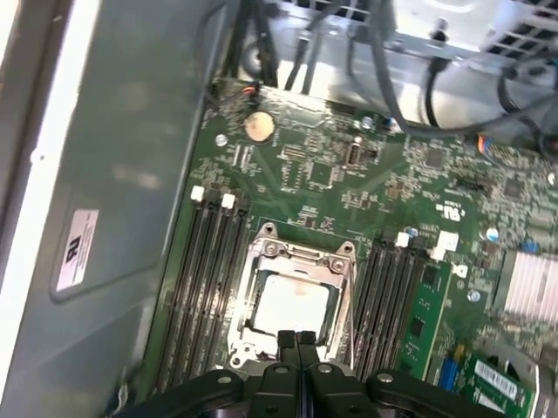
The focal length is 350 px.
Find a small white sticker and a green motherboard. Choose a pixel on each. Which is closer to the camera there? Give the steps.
Small white sticker: at (82, 230), depth ≈ 12.8 cm
Green motherboard: at (324, 170), depth ≈ 23.8 cm
Comparison: 12.8 < 23.8
Answer: small white sticker
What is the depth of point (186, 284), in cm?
23.7
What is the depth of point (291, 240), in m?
0.238
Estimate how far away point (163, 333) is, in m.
0.237
